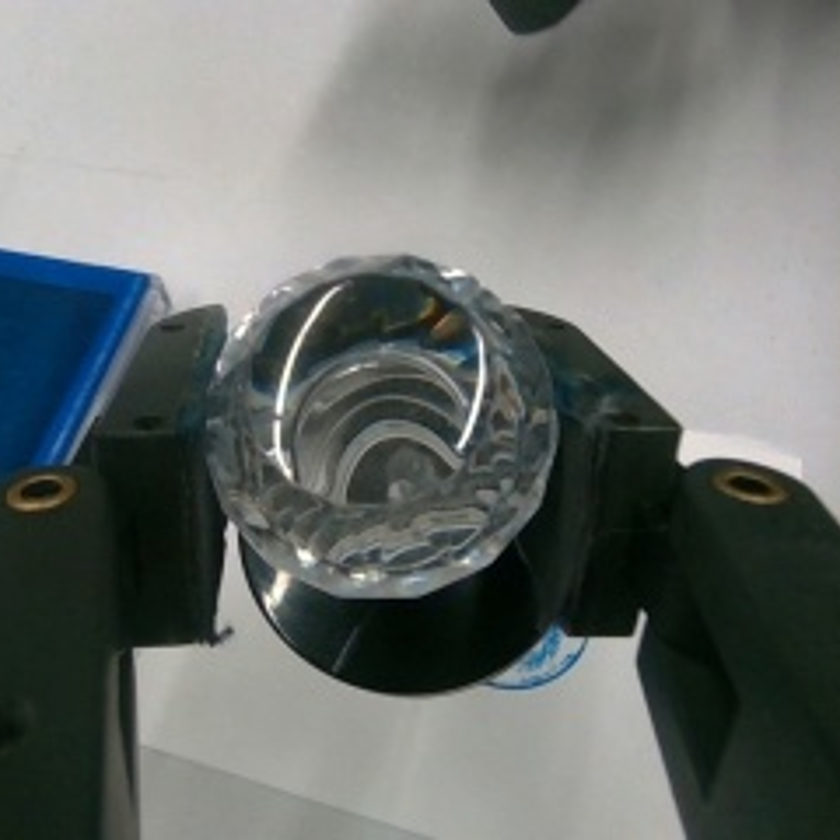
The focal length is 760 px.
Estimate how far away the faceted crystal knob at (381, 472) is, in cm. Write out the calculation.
Actual size ≈ 4.1 cm
Edge pixels: (381, 257), (381, 596)
Size in pixels = 596 − 257 = 339 px
Distance = focal length × actual size ÷ size in pixels = 760 × 4.1 ÷ 339 = 9.2 cm
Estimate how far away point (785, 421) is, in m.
0.191
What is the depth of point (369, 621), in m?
0.100
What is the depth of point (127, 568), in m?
0.080
